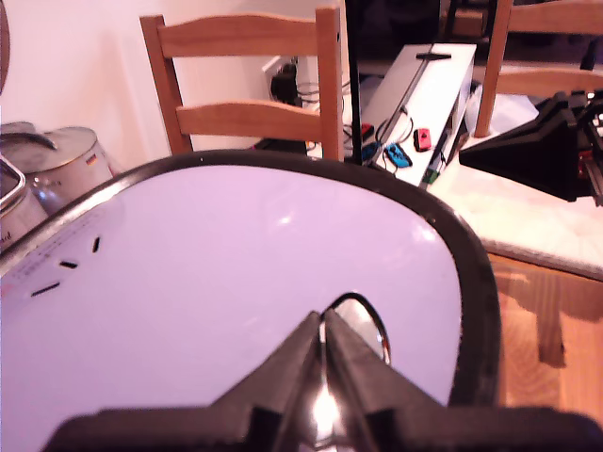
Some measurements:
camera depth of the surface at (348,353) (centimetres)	10
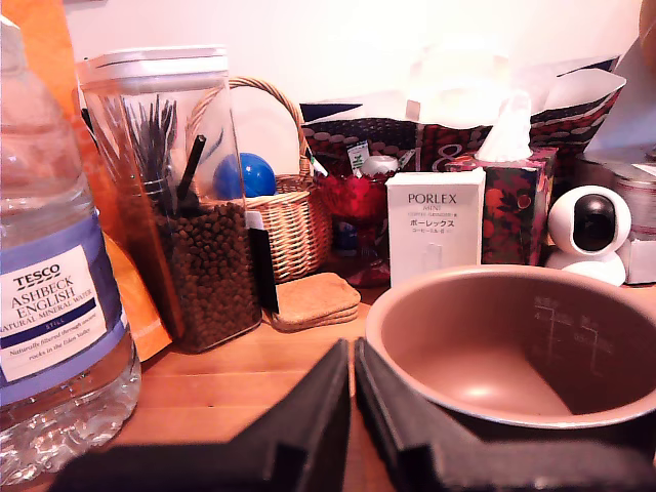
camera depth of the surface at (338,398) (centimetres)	10
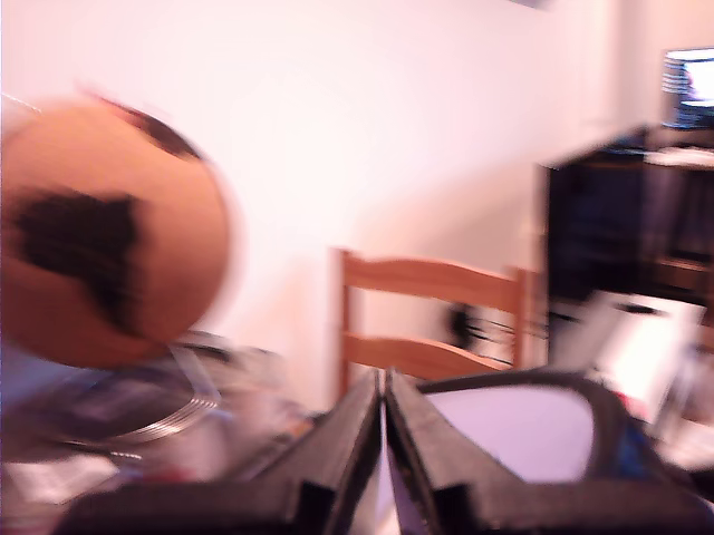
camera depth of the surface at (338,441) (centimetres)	9
